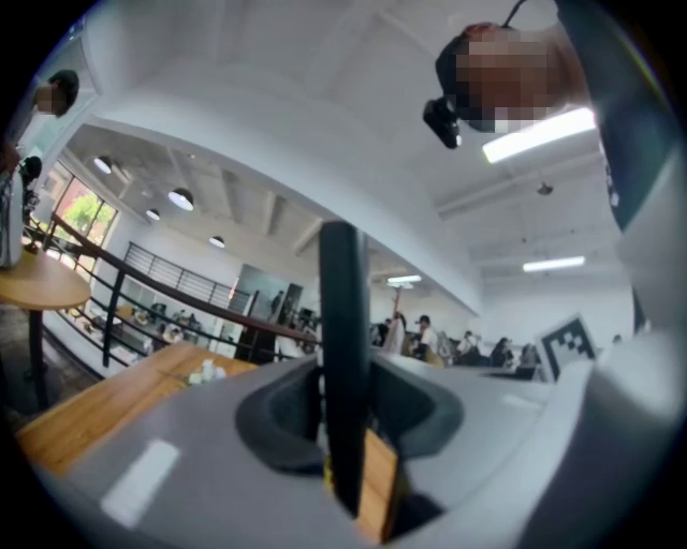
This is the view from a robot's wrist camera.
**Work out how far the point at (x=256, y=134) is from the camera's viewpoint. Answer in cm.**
approximately 115.2 cm

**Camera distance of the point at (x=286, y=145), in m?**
approximately 1.311 m

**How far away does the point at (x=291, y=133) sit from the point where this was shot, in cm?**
approximately 134.9 cm

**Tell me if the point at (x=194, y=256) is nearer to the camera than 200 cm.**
no

